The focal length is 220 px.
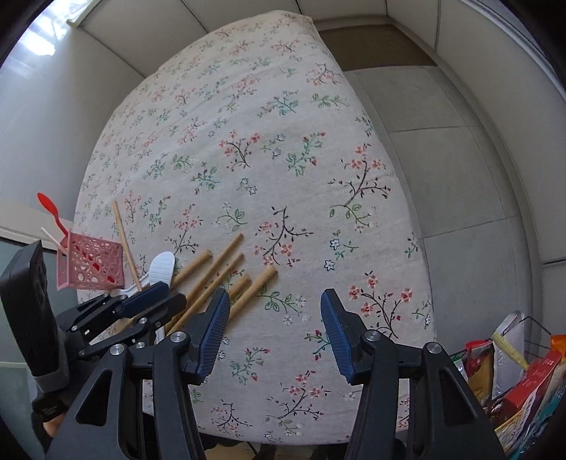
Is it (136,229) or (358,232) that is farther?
(136,229)

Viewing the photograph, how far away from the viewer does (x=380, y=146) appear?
0.19 metres

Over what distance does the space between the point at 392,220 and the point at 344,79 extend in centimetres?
19.7

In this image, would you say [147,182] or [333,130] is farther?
[147,182]

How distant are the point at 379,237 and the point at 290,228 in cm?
8.0

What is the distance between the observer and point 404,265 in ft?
0.52

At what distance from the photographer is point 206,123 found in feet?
0.87

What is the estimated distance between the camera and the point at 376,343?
7.1 cm

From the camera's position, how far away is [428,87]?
46.1 centimetres

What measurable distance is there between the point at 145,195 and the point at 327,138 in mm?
264

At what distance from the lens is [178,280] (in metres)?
0.23

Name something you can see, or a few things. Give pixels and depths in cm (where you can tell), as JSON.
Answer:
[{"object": "red spoon", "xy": [49, 209]}, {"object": "grey floor", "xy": [460, 176]}, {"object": "white rice paddle", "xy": [161, 268], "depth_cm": 23.1}, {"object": "pink lattice basket", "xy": [92, 264], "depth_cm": 22.3}]

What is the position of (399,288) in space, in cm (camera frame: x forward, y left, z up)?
(15.5, -10.2, -4.0)

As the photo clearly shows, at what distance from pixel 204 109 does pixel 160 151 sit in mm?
99

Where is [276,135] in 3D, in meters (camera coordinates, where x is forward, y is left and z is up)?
(0.218, -0.001, 0.113)

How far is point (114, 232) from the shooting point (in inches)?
11.81

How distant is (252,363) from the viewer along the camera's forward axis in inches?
7.40

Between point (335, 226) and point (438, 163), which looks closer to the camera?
point (335, 226)
